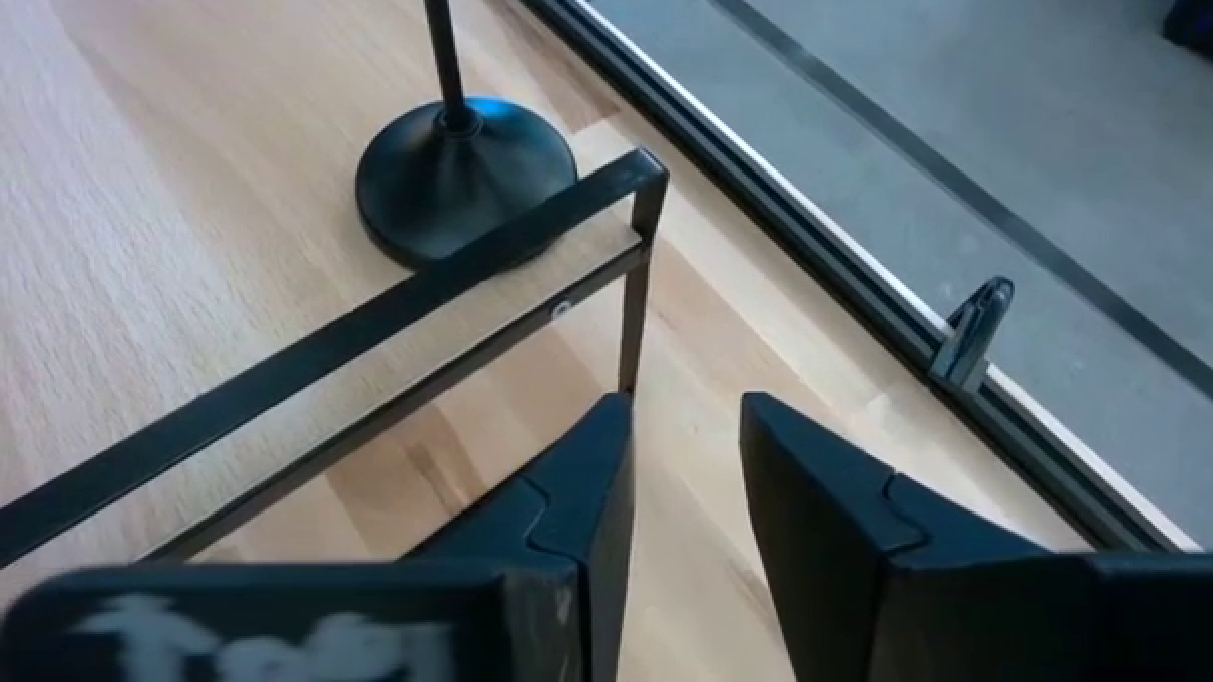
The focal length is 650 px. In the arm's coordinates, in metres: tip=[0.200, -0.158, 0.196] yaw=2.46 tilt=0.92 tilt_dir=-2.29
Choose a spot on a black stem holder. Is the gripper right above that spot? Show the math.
Black stem holder: pixel (470, 159)
Where the gripper would land: (640, 613)
Gap right in the picture ≈ -0.059 m
Gap up in the picture ≈ 0.098 m
Picture right, in the arm's axes = (cos(yaw), sin(yaw)) = (cos(2.46), sin(2.46)) = (-0.777, 0.630)
Picture up, in the arm's axes = (-sin(yaw), cos(yaw)) = (-0.630, -0.777)
Move = gap right * picture right + gap up * picture up = -0.059 * (-0.777, 0.630) + 0.098 * (-0.630, -0.777) = (-0.016, -0.113) m
Target = tip + move = (0.200, -0.158) + (-0.016, -0.113) = (0.184, -0.271) m
Distance to move = sqrt((-0.016)^2 + (-0.113)^2) = 0.114 m
Lined up (within 0.02 m)? 0.114 >= 0.02, so no
